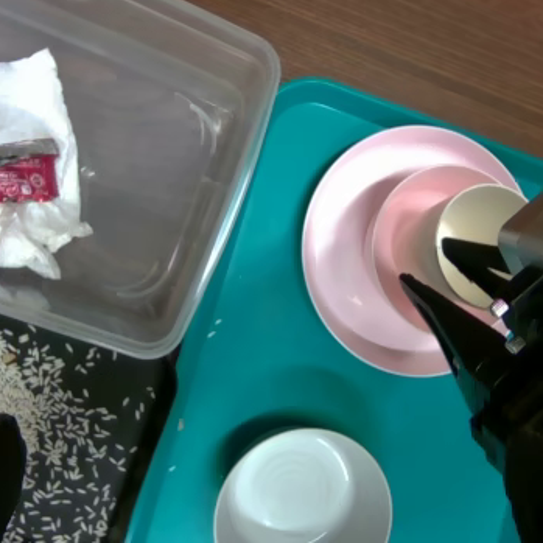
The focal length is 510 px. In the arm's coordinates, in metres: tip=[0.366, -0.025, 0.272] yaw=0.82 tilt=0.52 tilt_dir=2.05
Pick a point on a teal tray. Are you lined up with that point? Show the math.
Teal tray: pixel (271, 377)
Where the gripper would land: (195, 321)
Error right in the picture ≈ 0.057 m
Error up in the picture ≈ -0.042 m
Picture right, in the arm's axes = (cos(yaw), sin(yaw)) = (cos(0.82), sin(0.82)) = (0.682, 0.731)
Picture up, in the arm's axes = (-sin(yaw), cos(yaw)) = (-0.731, 0.682)
Move = error right × picture right + error up × picture up = 0.057 × (0.682, 0.731) + (-0.042) × (-0.731, 0.682) = (0.070, 0.013) m
Target = tip + move = (0.366, -0.025) + (0.070, 0.013) = (0.436, -0.012) m
Length of the move = √(0.070² + 0.013²) = 0.071 m
Lined up (within 0.02 m)? 0.071 ≥ 0.02, so no
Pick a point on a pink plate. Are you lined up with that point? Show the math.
Pink plate: pixel (388, 343)
Where the gripper would land: (195, 321)
Error right in the picture ≈ 0.145 m
Error up in the picture ≈ -0.016 m
Picture right, in the arm's axes = (cos(yaw), sin(yaw)) = (cos(0.82), sin(0.82)) = (0.682, 0.731)
Picture up, in the arm's axes = (-sin(yaw), cos(yaw)) = (-0.731, 0.682)
Move = error right × picture right + error up × picture up = 0.145 × (0.682, 0.731) + (-0.016) × (-0.731, 0.682) = (0.111, 0.095) m
Target = tip + move = (0.366, -0.025) + (0.111, 0.095) = (0.477, 0.070) m
Length of the move = √(0.111² + 0.095²) = 0.146 m
Lined up (within 0.02 m)? 0.146 ≥ 0.02, so no
